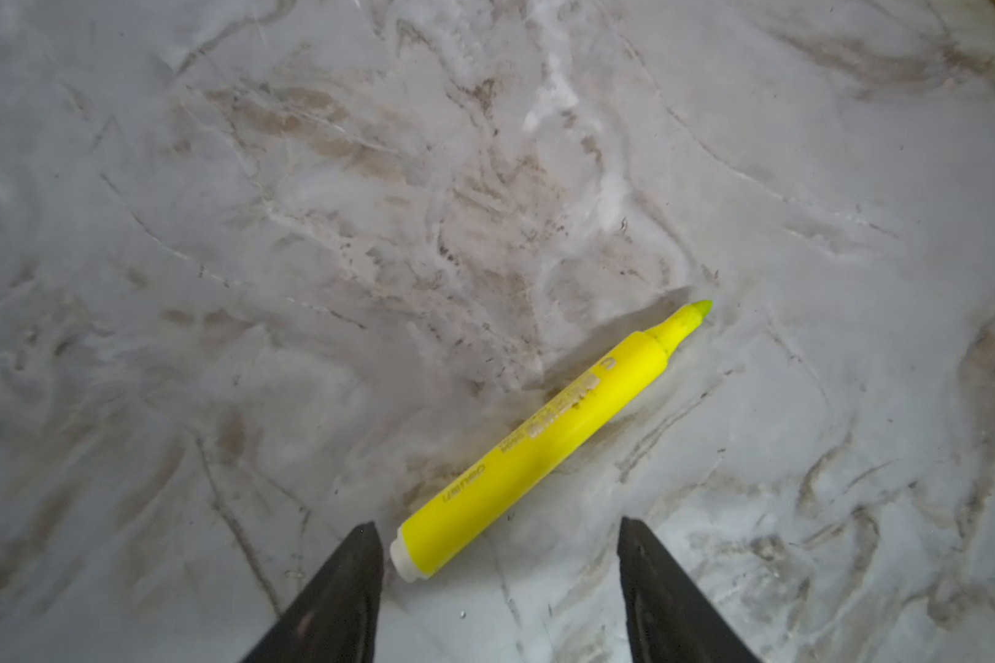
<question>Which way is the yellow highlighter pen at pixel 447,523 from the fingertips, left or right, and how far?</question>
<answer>left by 1.5 centimeters</answer>
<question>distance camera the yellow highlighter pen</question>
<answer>about 11.6 centimeters</answer>
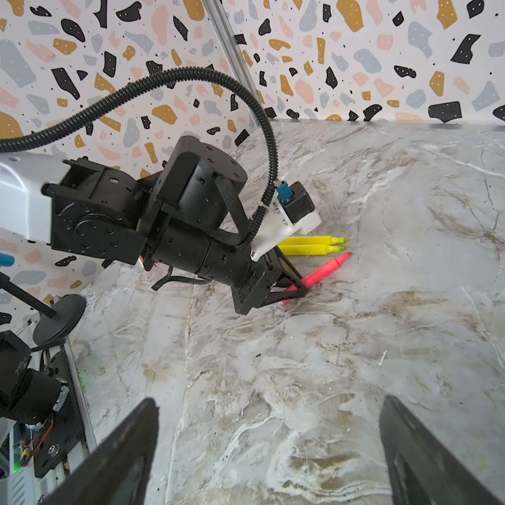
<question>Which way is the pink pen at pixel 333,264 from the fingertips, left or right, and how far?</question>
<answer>right by 9.3 centimeters</answer>
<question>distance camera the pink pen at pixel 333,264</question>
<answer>about 39.7 centimeters</answer>
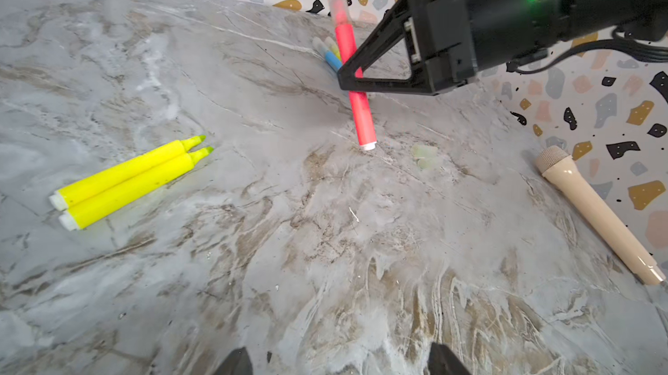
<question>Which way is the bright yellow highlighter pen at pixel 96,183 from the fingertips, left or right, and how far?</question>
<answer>left by 18.3 centimeters</answer>
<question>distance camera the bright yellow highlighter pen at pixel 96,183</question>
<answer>about 22.7 centimeters</answer>
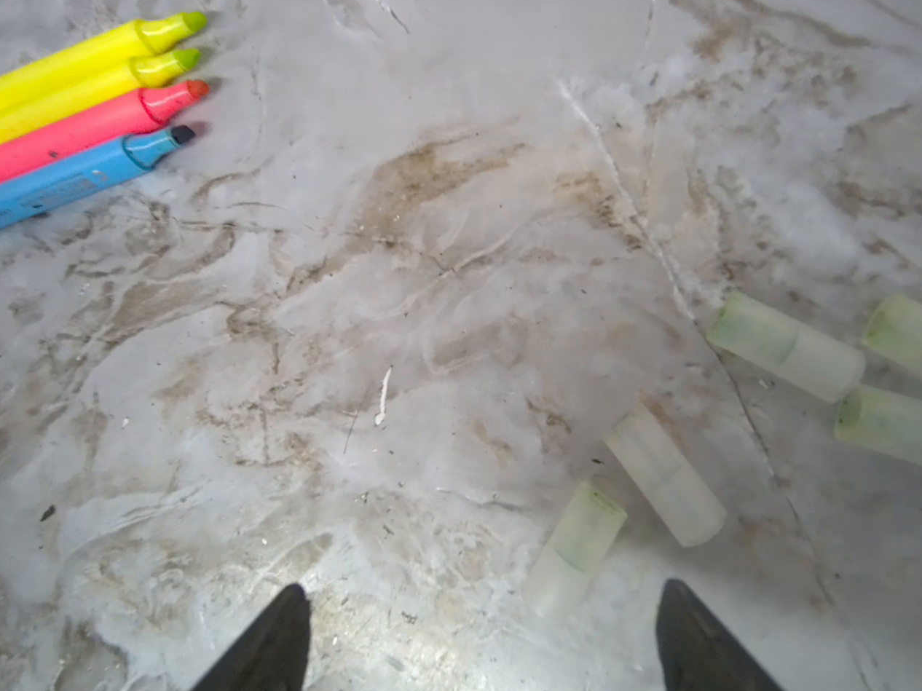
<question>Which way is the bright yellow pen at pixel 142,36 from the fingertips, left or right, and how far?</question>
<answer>left by 13.7 centimeters</answer>
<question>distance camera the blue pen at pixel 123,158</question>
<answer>about 19.5 centimeters</answer>
